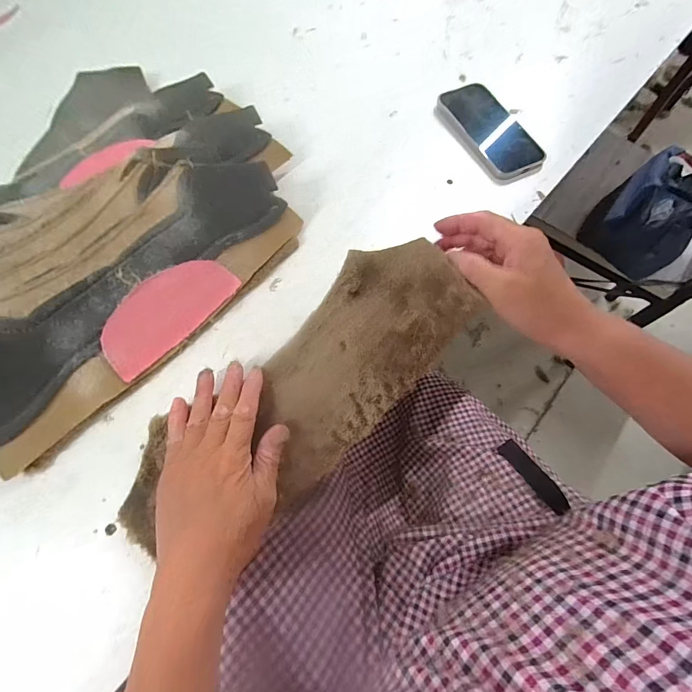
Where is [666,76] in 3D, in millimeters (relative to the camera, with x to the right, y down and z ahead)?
(1236, -1040, 1354)

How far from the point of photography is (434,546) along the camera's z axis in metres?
0.39

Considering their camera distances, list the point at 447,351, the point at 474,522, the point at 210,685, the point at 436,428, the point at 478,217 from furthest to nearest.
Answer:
1. the point at 447,351
2. the point at 436,428
3. the point at 474,522
4. the point at 478,217
5. the point at 210,685

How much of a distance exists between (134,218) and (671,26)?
849 mm

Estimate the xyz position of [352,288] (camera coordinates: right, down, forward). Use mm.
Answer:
(6, -54, 330)

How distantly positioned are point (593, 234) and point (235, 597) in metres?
0.89

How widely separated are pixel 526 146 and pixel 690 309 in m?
1.17

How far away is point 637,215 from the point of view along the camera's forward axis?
0.67 m

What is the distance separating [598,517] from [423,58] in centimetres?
61.4

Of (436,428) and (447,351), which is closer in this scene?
(436,428)

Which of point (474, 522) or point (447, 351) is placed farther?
point (447, 351)

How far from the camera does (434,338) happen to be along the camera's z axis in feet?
0.97

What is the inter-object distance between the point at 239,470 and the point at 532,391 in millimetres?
967

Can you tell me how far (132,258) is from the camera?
0.32 m

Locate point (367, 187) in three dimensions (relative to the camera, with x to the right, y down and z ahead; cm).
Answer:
(2.6, -19.3, 42.8)

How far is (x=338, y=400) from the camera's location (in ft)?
1.02

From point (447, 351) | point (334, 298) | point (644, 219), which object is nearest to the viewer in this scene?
point (334, 298)

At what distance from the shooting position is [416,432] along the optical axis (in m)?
0.53

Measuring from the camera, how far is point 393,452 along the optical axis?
55.9 centimetres

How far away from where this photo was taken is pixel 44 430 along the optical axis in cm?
29.6

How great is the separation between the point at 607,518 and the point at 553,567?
0.181ft

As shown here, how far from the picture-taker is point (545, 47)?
1.745 feet

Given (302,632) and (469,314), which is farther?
(302,632)
